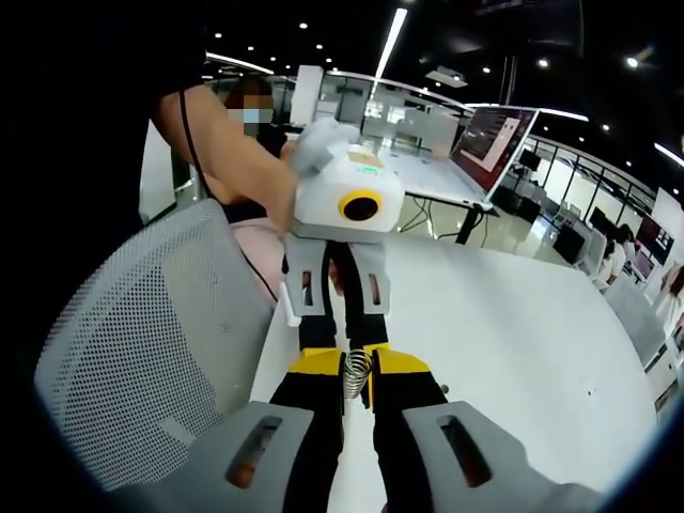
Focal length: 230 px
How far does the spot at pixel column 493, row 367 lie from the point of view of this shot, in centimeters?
26.3 centimeters.
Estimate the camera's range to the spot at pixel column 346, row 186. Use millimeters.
131 millimeters.
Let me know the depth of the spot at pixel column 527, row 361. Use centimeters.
26.9 centimeters.
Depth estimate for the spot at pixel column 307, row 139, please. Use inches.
5.4 inches.
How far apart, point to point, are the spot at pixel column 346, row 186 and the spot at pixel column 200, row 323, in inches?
7.4 inches.
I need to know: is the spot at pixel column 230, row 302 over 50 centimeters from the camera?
No.
